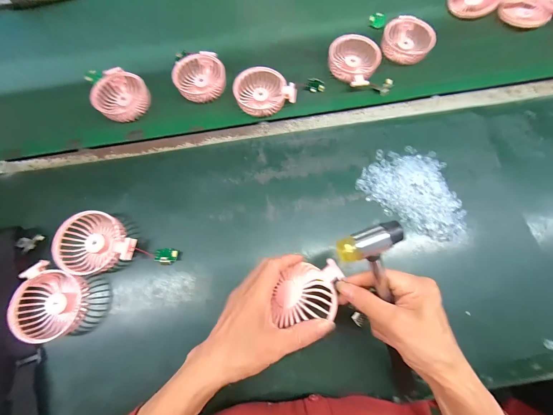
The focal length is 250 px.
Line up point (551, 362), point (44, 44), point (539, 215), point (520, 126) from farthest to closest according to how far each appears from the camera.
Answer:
point (44, 44) → point (520, 126) → point (539, 215) → point (551, 362)

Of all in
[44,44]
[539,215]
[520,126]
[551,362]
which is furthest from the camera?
[44,44]

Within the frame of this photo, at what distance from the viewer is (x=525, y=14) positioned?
0.471 meters

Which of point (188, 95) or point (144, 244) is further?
point (188, 95)

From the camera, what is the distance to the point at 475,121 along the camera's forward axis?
0.420 m

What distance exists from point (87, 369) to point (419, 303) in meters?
0.427

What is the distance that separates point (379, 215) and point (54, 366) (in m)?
0.509

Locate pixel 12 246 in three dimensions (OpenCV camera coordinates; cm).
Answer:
(-36.6, 5.3, 34.0)

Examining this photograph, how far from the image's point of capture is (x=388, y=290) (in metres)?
0.250

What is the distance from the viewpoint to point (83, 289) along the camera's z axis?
0.356 meters

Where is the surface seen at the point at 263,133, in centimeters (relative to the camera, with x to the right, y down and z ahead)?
(-2.2, -12.8, 42.8)

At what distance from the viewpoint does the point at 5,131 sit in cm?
44.6

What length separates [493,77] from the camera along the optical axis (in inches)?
24.18

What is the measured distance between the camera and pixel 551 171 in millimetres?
390

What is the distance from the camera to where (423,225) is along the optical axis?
37.1cm

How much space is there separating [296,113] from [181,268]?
338mm

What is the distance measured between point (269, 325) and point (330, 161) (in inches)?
10.61

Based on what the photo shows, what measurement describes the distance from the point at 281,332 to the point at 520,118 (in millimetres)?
524

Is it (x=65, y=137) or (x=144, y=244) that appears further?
(x=65, y=137)

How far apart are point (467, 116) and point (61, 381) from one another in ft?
2.421

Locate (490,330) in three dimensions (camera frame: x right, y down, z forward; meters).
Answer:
(0.295, 0.170, 0.337)

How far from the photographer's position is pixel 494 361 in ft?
1.078

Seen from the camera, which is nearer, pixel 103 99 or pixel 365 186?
pixel 365 186
